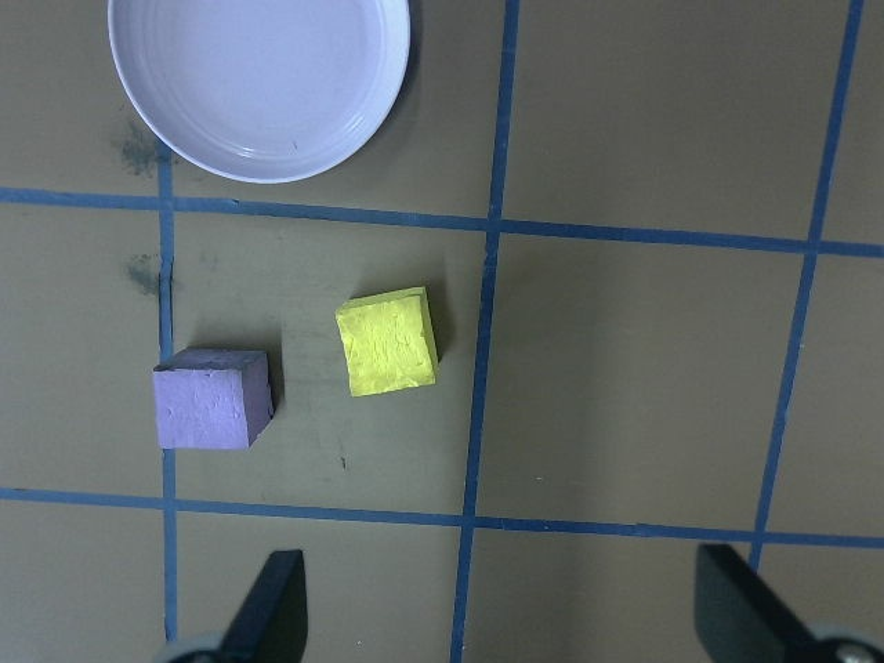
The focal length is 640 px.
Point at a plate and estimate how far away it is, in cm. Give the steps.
Position in the image: (265, 90)
Edges: (126, 91), (397, 91)
Size in pixels = 397 - 126 = 271 px
Actual size ~ 18.0 cm
Distance = focal length * actual size / size in pixels = 640 * 18.0 / 271 = 42.5 cm
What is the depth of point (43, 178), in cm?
46.0
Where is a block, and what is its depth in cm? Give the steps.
Position in the image: (213, 404)
Edges: (155, 398), (270, 398)
Size in pixels = 270 - 155 = 115 px
Actual size ~ 7.9 cm
Distance = focal length * actual size / size in pixels = 640 * 7.9 / 115 = 44.0 cm
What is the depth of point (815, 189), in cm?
46.9
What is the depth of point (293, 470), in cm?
50.6
